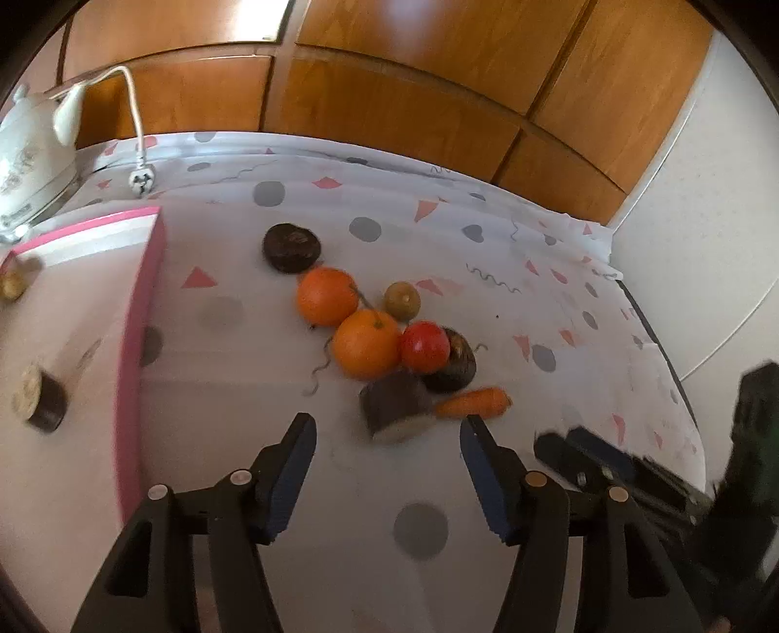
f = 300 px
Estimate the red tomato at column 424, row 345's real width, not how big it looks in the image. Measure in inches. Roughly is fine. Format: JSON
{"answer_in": 1}
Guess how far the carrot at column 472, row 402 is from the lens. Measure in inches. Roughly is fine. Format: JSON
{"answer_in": 7}
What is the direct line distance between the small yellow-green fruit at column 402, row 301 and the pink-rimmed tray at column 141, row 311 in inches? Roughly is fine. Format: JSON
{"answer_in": 7}
